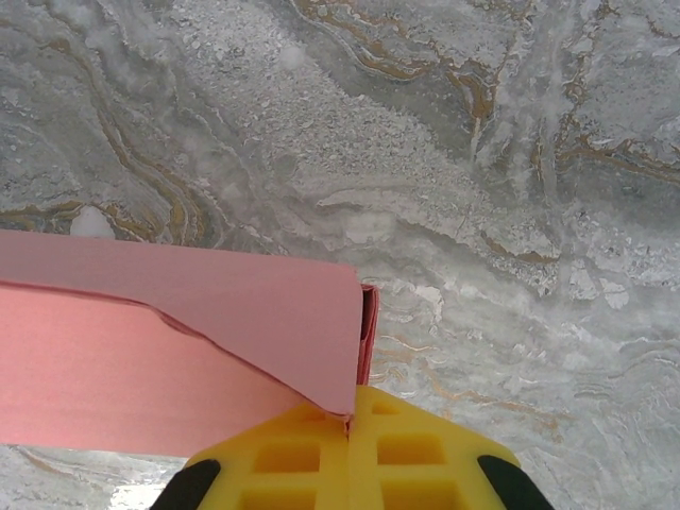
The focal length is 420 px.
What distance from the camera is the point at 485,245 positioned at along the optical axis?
202 mm

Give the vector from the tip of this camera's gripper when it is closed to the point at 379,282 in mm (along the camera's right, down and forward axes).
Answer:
(17, -23, 106)

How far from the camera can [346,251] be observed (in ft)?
0.656

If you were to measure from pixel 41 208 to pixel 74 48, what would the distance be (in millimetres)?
81

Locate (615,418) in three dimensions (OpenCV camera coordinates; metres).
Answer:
(0.133, 0.079, 0.198)

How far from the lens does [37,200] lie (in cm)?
19.8

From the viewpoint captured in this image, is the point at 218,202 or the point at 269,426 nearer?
the point at 269,426

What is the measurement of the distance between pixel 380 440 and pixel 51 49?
23.9cm

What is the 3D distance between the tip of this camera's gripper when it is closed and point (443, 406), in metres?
0.120

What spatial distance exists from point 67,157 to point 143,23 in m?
0.076

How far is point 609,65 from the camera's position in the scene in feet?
0.683

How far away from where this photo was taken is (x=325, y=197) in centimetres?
20.1

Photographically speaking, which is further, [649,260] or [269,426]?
[649,260]

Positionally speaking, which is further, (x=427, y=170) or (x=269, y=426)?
(x=427, y=170)

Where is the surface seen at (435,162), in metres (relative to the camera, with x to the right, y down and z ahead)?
(0.046, -0.046, 0.203)

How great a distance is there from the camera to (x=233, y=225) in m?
0.199

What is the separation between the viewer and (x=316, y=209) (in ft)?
0.658

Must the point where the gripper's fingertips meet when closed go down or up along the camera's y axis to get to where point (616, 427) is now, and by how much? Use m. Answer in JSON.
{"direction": "down", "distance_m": 0.048}

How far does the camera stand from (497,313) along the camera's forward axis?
0.656ft

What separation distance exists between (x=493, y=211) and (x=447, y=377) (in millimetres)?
83

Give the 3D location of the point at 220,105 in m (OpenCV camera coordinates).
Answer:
(-0.059, -0.073, 0.202)

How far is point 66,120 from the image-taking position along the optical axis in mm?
200

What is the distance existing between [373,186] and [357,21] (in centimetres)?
8.4

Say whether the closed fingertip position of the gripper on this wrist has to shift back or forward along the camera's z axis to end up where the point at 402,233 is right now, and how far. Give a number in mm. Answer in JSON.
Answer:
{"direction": "forward", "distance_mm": 108}

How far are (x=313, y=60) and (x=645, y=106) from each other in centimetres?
16.9
